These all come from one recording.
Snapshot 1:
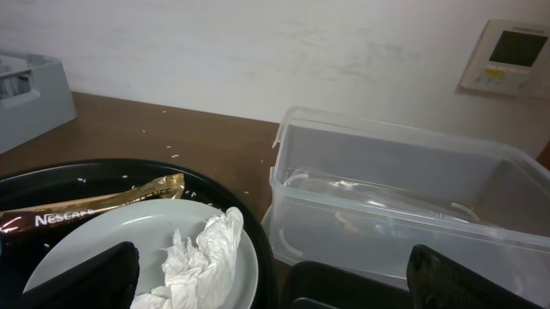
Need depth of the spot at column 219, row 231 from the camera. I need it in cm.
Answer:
roughly 27.3 centimeters
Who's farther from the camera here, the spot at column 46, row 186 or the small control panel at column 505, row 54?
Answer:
the small control panel at column 505, row 54
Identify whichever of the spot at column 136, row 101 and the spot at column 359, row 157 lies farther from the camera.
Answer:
the spot at column 136, row 101
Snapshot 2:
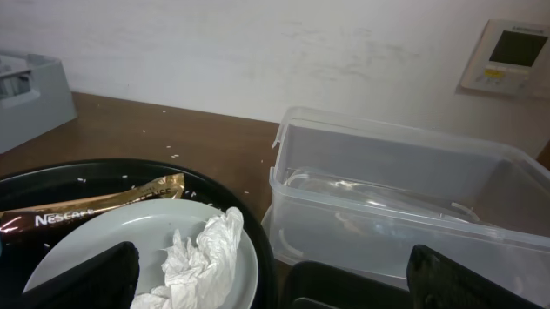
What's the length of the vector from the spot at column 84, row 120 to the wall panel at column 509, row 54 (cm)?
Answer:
roughly 80.1 centimeters
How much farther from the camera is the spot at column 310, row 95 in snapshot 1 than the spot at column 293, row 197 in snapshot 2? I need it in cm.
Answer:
35.1 centimeters
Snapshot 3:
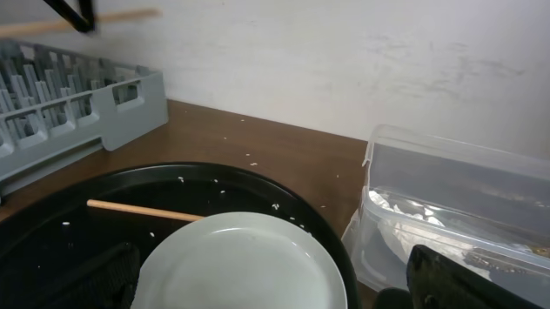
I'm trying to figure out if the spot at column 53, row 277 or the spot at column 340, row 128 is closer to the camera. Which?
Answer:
the spot at column 53, row 277
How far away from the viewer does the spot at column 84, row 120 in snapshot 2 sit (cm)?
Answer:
roughly 51.5 centimeters
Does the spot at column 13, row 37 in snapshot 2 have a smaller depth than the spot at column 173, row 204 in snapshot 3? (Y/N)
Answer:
N
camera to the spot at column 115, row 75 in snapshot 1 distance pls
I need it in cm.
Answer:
roughly 60.2 centimeters
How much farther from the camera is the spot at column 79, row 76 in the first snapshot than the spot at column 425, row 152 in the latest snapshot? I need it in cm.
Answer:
23.7 centimeters
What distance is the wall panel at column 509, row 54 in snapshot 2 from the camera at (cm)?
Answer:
roughly 52.6 centimeters
